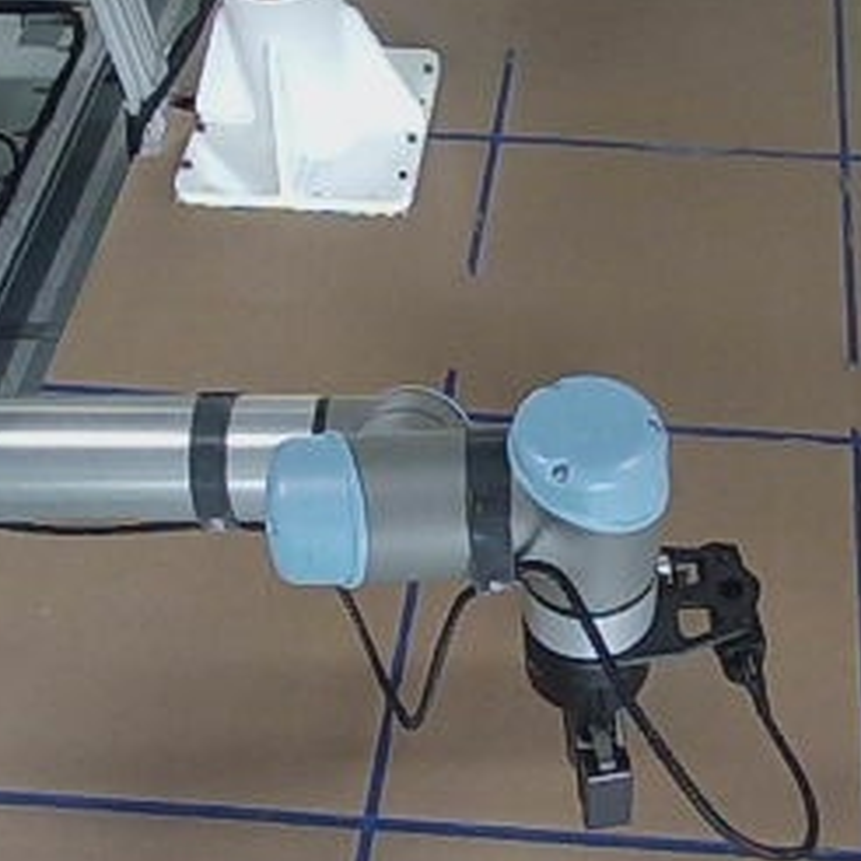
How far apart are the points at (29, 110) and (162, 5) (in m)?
1.435
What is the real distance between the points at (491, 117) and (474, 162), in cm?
8.3
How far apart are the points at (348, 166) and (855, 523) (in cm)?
69.2
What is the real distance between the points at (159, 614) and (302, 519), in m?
0.591
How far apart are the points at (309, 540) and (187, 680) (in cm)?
55.2
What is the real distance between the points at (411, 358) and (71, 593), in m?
0.385
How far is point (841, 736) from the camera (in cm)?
106.5
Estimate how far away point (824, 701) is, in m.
1.084
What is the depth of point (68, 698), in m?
1.085
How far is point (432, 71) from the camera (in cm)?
153.8
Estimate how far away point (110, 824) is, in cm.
102.3
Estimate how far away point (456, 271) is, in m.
1.360
